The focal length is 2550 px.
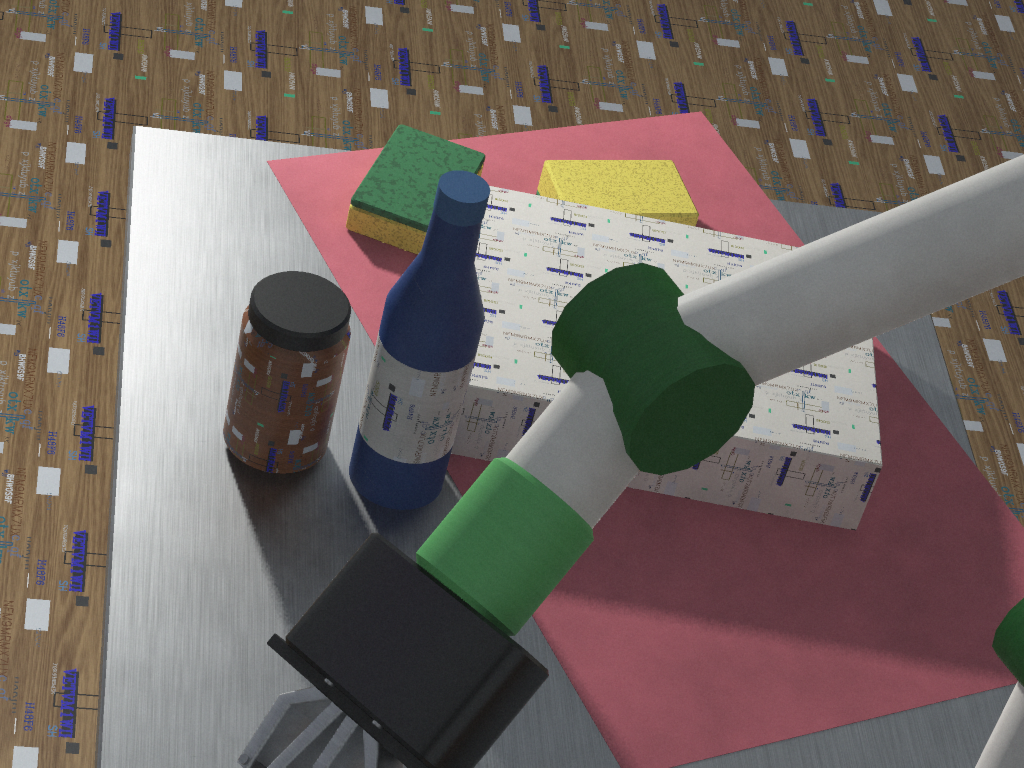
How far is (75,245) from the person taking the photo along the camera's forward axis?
3.121 metres

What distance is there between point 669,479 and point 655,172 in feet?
0.992

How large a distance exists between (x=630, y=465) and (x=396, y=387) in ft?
1.506

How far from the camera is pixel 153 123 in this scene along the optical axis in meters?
3.336

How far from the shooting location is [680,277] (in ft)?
5.615

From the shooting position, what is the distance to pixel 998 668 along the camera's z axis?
1580mm

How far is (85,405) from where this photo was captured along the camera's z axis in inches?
114.74

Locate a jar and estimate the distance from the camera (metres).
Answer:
(287, 372), 1.518 metres

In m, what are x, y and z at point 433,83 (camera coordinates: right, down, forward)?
(-0.109, -0.416, 3.533)

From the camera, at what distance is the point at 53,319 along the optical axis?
3013 mm

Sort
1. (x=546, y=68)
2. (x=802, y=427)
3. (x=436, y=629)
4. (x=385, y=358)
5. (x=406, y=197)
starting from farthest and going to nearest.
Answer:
1. (x=546, y=68)
2. (x=406, y=197)
3. (x=802, y=427)
4. (x=385, y=358)
5. (x=436, y=629)

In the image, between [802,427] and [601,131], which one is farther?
[601,131]

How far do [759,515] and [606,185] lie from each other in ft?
0.989

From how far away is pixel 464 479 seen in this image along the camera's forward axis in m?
1.610

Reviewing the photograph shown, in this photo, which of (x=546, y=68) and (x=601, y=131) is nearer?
(x=601, y=131)

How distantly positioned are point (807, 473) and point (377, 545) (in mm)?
577

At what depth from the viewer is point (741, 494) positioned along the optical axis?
1.633m

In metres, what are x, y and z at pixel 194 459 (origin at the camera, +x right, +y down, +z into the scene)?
(-0.196, 0.047, 1.576)
